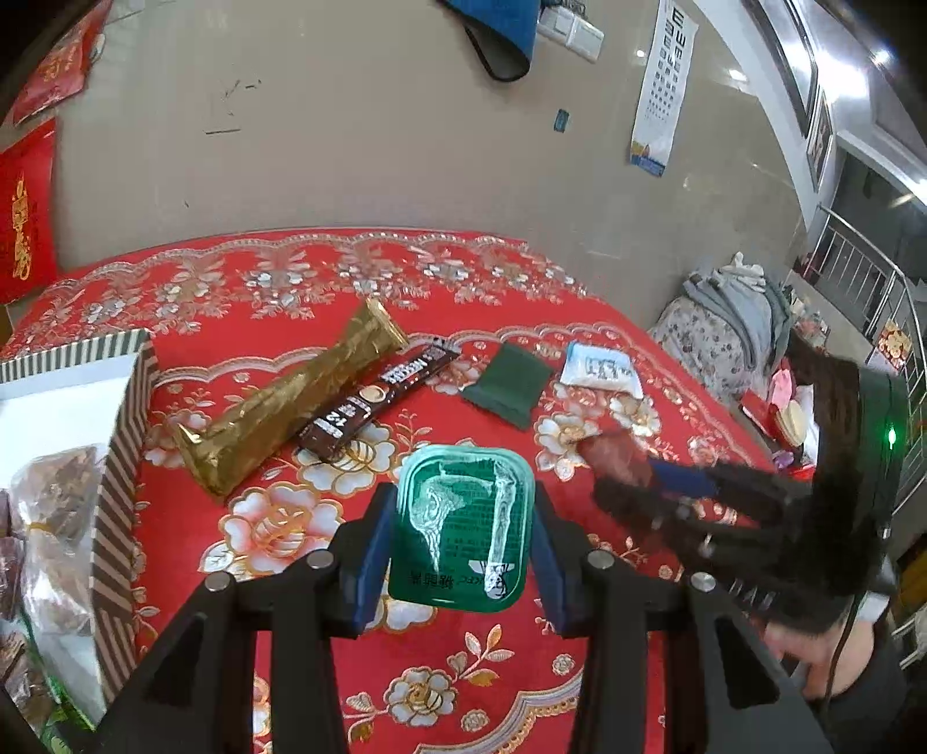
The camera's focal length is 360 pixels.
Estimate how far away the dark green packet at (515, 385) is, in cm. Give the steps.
Actual span ≈ 4.7 cm
Edges: (485, 370), (539, 398)
Span in the image = √((539 − 485)² + (398 − 370)²) = 61 px
Distance from the camera = focal length × actual span ÷ span in the image = 360 × 4.7 ÷ 61 = 27.7 cm
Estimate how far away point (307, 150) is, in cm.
37.7
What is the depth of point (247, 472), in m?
0.161
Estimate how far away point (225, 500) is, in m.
0.150
